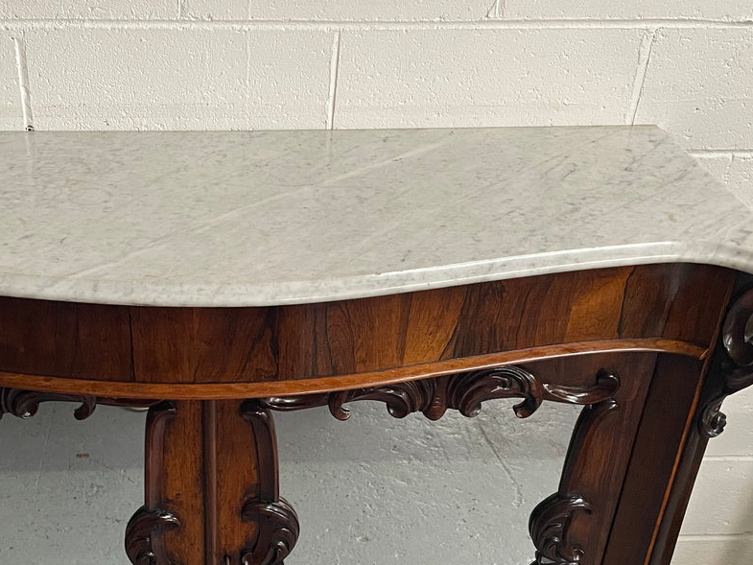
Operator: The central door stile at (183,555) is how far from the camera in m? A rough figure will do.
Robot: 1.7 meters
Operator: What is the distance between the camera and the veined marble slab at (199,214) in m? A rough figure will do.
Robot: 1.5 meters
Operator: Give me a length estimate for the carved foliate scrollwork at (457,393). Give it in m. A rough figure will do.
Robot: 0.4 meters
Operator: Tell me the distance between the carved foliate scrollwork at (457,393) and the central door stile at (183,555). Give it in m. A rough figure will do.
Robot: 0.4 meters
